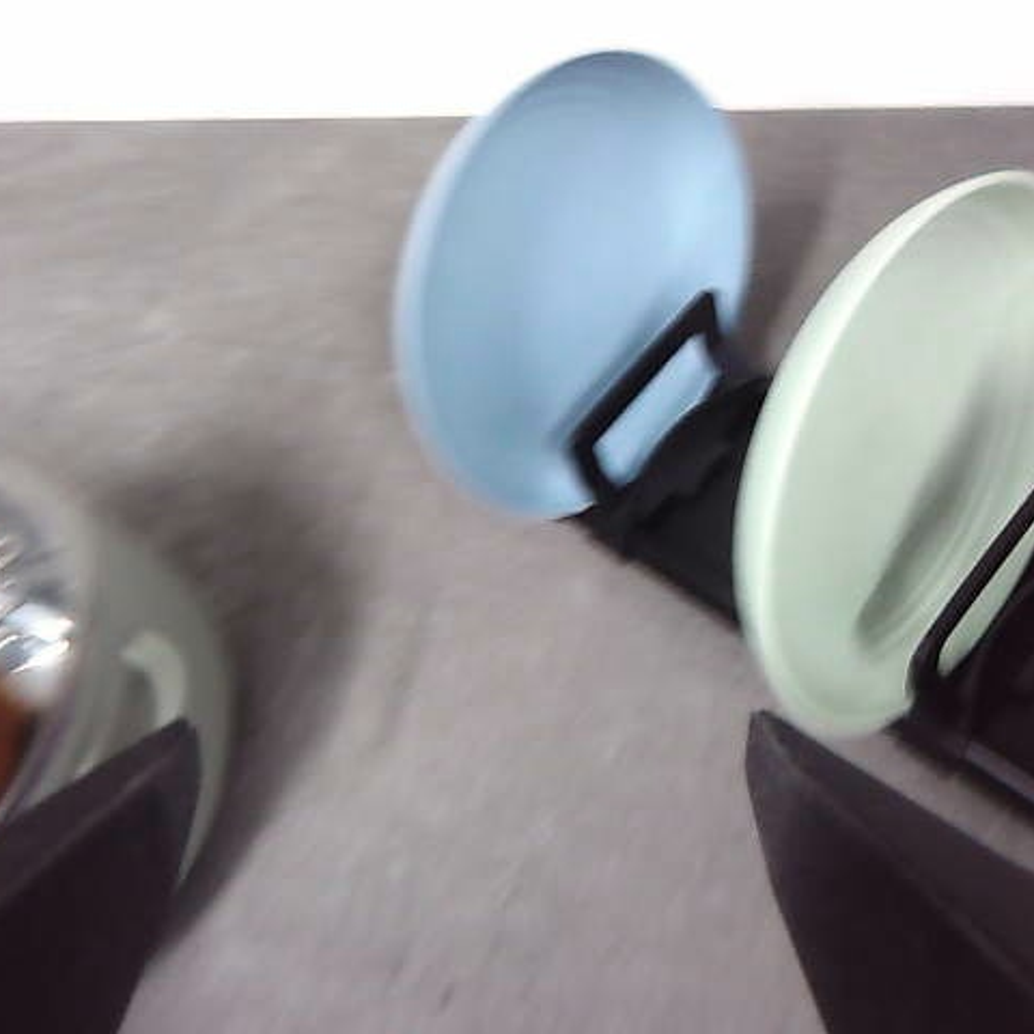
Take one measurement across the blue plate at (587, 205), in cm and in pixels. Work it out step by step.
True size ≈ 19.4 cm
Edges: (426, 441), (701, 96)
Size in the image = √((701 − 426)² + (441 − 96)²) = 441 px
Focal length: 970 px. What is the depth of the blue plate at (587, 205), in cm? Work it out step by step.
Distance = focal length × true size / size in the image = 970 × 19.4 / 441 = 42.7 cm
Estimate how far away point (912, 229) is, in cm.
29.2
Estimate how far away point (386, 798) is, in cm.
45.2
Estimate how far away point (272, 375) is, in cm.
61.6
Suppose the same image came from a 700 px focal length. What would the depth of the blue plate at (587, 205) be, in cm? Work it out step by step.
Distance = focal length × true size / size in the image = 700 × 19.4 / 441 = 30.8 cm
